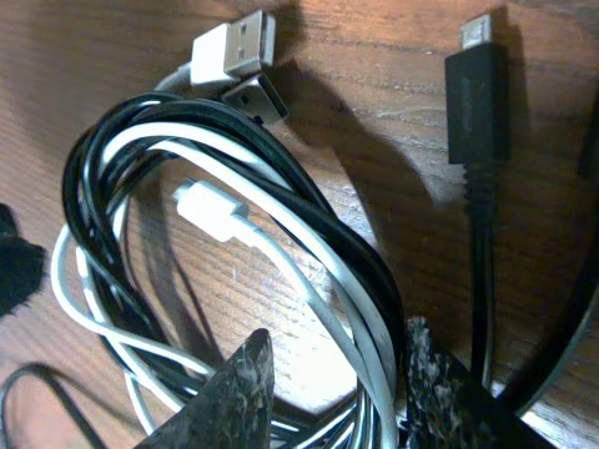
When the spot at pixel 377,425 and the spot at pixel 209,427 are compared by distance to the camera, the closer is the spot at pixel 209,427.
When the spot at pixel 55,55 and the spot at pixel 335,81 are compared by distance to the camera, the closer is the spot at pixel 335,81.
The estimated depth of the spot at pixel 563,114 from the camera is 7.1 centimetres.
